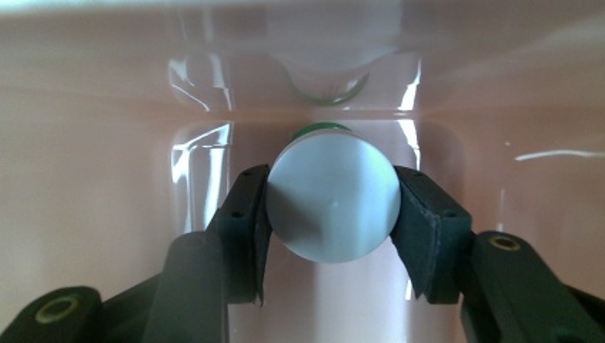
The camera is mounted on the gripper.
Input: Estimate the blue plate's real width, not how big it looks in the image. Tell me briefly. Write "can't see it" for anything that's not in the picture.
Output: can't see it
Input: Is a white-capped round container visible?
Output: yep
